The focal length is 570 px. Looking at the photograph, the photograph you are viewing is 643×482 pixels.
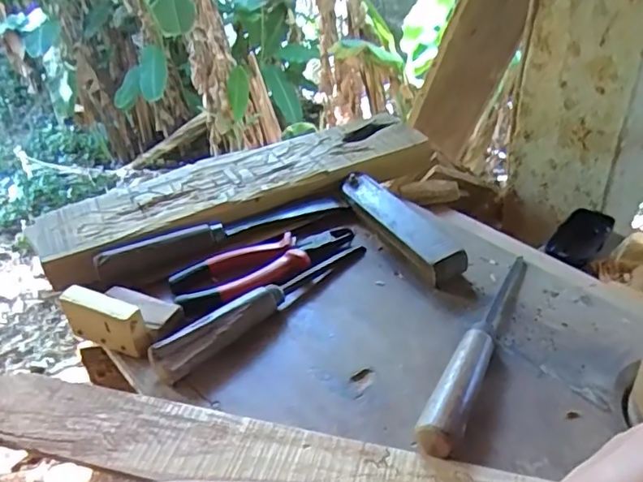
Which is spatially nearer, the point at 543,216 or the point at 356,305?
the point at 356,305

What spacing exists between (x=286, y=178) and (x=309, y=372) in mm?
267

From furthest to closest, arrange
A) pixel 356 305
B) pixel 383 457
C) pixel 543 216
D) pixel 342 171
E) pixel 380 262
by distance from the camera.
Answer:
pixel 543 216, pixel 342 171, pixel 380 262, pixel 356 305, pixel 383 457

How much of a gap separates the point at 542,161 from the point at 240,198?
0.431 m

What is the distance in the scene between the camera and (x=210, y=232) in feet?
1.947

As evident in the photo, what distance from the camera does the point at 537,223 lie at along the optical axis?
844mm

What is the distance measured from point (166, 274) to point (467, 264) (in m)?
0.289

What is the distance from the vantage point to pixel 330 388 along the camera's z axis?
444 millimetres

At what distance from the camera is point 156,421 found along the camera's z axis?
0.421m

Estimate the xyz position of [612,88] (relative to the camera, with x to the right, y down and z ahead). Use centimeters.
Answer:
(34.1, -17.9, 66.7)

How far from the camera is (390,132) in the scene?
729 millimetres

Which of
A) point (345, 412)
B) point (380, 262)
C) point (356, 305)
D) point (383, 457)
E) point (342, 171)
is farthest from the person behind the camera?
point (342, 171)

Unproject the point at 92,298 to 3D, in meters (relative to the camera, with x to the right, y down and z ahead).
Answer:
(-0.194, 0.049, 0.483)

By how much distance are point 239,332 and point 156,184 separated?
0.255 meters

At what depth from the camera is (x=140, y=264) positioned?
56.1 centimetres

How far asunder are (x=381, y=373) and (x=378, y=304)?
0.078m

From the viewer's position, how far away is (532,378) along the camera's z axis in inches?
17.15

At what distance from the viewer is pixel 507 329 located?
478 mm

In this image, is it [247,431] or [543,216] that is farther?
[543,216]

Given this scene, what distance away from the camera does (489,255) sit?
1.833 feet

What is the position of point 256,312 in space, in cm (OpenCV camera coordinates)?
(-5.7, 6.3, 49.7)

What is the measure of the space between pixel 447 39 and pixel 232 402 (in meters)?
0.664

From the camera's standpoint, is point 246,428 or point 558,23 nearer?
point 246,428
